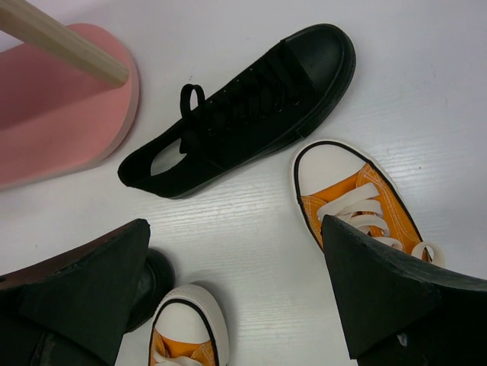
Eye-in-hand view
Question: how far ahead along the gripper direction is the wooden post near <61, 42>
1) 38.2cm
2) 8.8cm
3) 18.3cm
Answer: 3

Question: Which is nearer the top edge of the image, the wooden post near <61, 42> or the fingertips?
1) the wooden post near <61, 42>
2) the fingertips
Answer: 1

